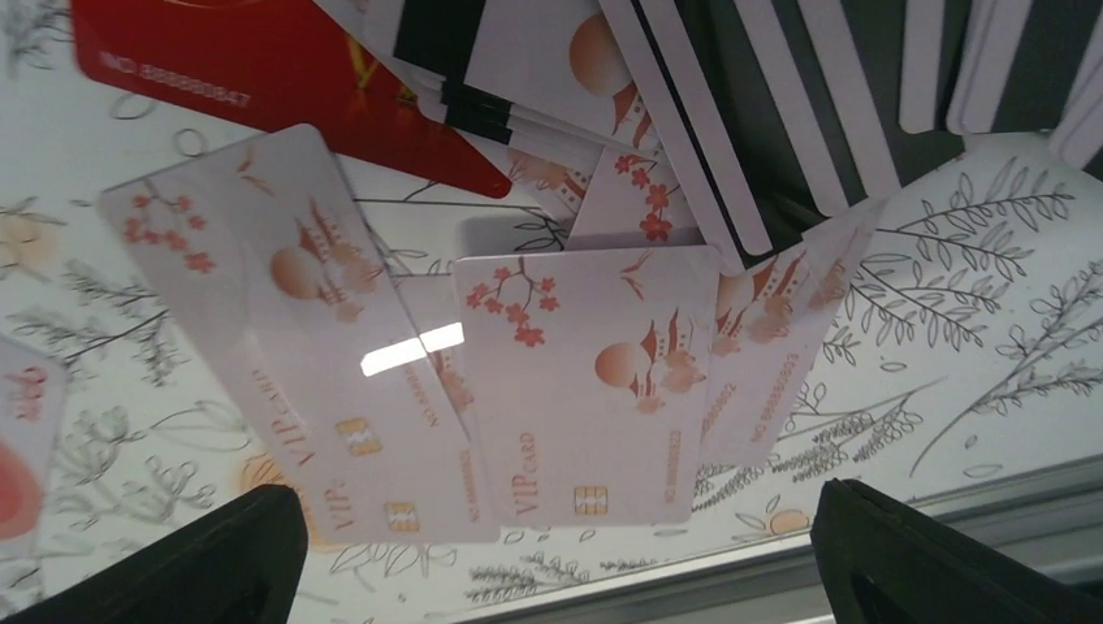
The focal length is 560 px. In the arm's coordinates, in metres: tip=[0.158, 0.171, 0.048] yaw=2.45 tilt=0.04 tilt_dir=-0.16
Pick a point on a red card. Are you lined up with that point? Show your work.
Red card: at (254, 61)
Going straight down, the gripper lands at: (573, 380)
Error right in the picture: about -0.059 m
Error up in the picture: about 0.071 m
Picture right, in the arm's axes = (cos(yaw), sin(yaw)) = (cos(2.45), sin(2.45)) = (-0.770, 0.638)
Picture up, in the arm's axes = (-sin(yaw), cos(yaw)) = (-0.638, -0.770)
Move = error right * picture right + error up * picture up = -0.059 * (-0.770, 0.638) + 0.071 * (-0.638, -0.770) = (0.000, -0.092) m
New position = tip + move = (0.158, 0.171) + (0.000, -0.092) = (0.158, 0.079) m
Length of the move = sqrt(0.000^2 + (-0.092)^2) = 0.092 m
Lined up (within 0.02 m)? 0.092 >= 0.02, so no
